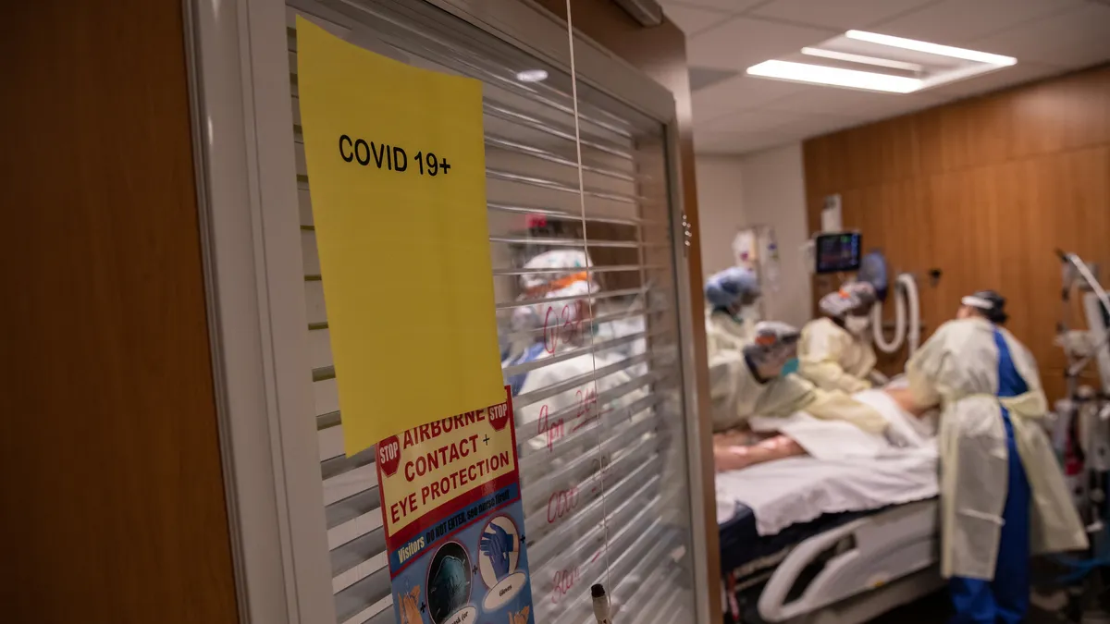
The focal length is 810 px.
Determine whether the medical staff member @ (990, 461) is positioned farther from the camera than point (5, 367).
Yes
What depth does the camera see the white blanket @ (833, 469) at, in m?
It's about 3.666 m away.
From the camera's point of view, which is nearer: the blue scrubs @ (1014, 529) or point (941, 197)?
The blue scrubs @ (1014, 529), it seems.
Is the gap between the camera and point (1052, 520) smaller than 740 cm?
Yes
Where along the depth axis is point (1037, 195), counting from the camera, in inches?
Depth: 182.4 in.
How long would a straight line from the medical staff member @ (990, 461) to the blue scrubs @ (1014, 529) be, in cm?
Somewhere around 33.2 cm.
